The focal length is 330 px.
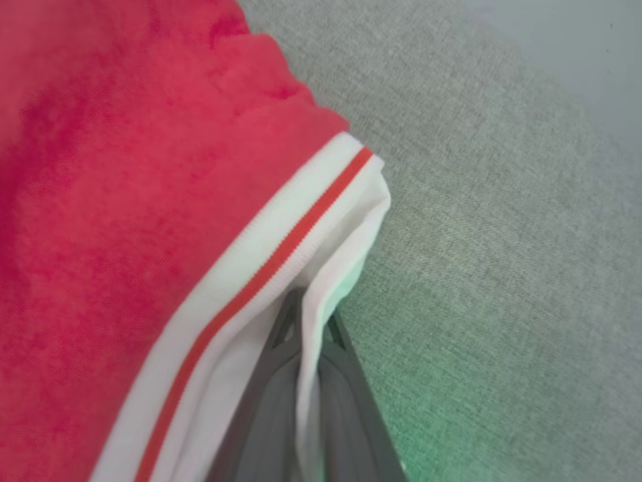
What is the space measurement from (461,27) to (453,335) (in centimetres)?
12.3

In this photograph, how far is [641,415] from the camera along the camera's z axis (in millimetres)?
128

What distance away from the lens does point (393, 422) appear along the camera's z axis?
0.10 m

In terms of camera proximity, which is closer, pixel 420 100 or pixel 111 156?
pixel 111 156

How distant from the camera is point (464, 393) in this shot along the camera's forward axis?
107mm

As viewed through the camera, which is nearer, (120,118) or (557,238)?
(120,118)

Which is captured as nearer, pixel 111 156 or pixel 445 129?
pixel 111 156

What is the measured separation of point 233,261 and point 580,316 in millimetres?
128

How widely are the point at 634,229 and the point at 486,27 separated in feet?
0.35

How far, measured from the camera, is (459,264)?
11.4 centimetres

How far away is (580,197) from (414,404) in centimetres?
10.9

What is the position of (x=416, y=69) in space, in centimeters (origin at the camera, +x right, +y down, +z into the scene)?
(3.6, -6.4, 12.5)

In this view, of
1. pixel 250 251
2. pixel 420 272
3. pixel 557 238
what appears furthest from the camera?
pixel 557 238

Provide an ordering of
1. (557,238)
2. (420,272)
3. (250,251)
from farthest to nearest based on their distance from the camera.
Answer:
(557,238), (420,272), (250,251)

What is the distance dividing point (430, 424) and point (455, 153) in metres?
0.09

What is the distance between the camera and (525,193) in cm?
12.9

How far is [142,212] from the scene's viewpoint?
0.274 ft

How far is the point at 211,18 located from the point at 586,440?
0.19 m

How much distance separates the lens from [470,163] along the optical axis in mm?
124

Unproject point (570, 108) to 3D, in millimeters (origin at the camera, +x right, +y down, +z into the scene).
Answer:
(109, -58, 147)

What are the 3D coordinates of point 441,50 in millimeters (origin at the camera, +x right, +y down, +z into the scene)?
(47, -75, 131)

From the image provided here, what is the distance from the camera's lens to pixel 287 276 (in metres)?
0.09

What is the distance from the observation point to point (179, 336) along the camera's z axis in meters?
0.08
